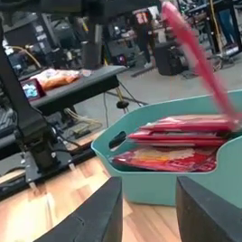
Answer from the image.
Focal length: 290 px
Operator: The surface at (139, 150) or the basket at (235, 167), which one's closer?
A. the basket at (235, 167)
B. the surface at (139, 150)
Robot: A
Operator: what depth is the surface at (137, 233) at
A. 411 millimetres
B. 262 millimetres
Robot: A
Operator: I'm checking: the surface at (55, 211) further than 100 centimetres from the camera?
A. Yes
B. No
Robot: B
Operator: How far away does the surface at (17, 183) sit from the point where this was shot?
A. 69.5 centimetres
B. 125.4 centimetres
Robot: A
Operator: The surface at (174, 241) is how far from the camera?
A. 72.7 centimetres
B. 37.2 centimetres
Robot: B
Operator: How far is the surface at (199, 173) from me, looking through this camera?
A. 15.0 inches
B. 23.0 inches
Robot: A
